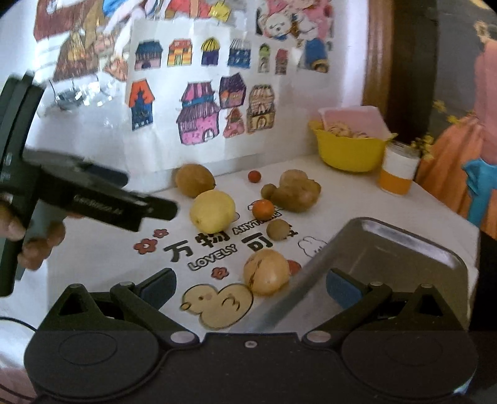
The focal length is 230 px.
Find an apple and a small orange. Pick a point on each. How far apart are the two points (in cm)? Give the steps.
Apple: pixel (266, 272), depth ≈ 21.3 cm
Small orange: pixel (263, 209), depth ≈ 32.7 cm
Offset in the image plane ≈ 6.2 cm
Depth offset = 32.7 − 21.3 = 11.4 cm
Distance = √(offset in the image plane² + depth offset²) = √(6.2² + 11.4²) = 13.0 cm
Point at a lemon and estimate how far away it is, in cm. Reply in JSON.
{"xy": [213, 211], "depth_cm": 28.0}
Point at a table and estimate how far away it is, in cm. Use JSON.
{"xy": [108, 267], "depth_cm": 23.6}
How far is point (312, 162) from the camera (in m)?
0.555
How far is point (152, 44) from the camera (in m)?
0.258
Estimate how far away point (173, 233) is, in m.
0.300
